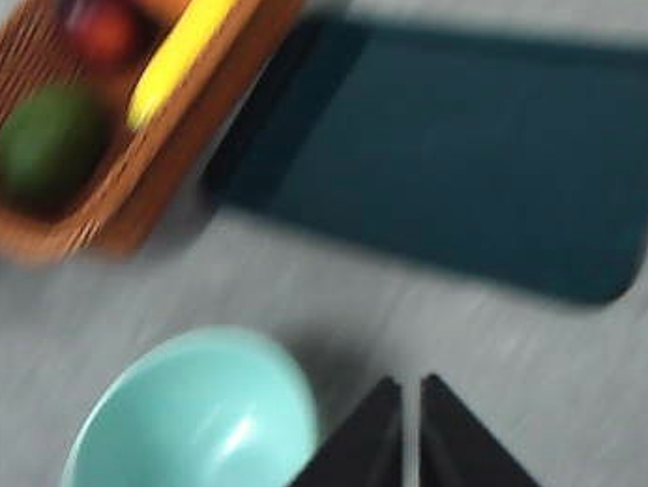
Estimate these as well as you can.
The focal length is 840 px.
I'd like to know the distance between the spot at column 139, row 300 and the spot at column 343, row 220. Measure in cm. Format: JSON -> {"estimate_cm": 13.1}
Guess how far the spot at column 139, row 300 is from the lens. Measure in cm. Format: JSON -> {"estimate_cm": 50.6}
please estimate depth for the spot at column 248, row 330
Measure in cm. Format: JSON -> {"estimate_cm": 46.3}
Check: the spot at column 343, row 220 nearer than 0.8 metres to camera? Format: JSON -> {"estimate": true}
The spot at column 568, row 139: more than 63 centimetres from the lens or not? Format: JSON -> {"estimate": false}
